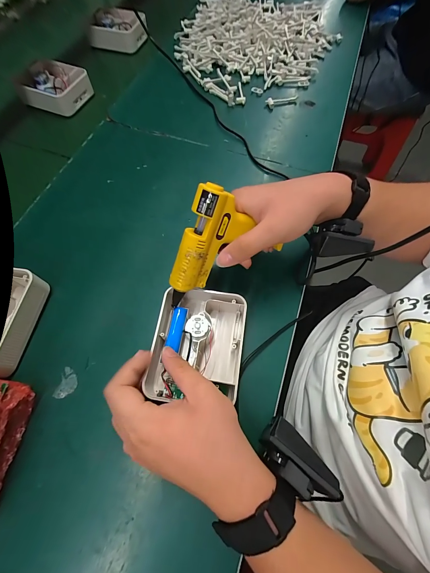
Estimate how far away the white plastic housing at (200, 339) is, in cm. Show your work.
Edge pixels: (170, 287), (170, 401)
True size ≈ 13.1 cm
Size in the image = 401 - 287 = 114 px
Focal length ≈ 260 px
Distance from the camera = focal length × true size / size in the image = 260 × 13.1 / 114 = 29.9 cm
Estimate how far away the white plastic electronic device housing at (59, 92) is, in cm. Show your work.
Edge pixels: (20, 75), (91, 97)
True size ≈ 15.0 cm
Size in the image = √((91 - 20)² + (97 - 75)²) = 74 px
Distance from the camera = focal length × true size / size in the image = 260 × 15.0 / 74 = 52.7 cm
